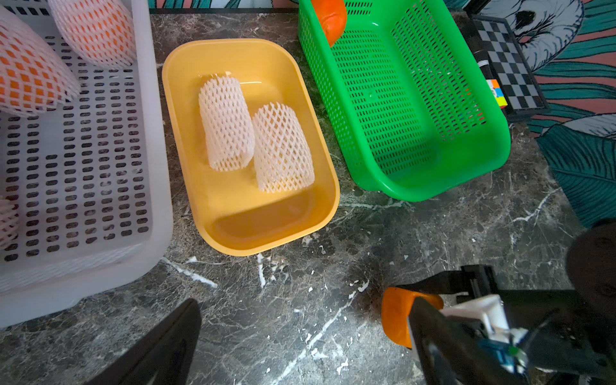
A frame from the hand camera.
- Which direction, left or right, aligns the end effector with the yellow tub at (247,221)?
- Left.
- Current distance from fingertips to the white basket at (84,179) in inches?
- 11.8 inches.
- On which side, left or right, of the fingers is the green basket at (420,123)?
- Right.
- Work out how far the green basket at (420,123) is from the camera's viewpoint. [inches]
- 16.3 inches.
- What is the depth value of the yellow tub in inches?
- 11.1 inches.
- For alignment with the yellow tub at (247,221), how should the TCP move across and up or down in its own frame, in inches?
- 2.8 inches left, 3.0 inches down.
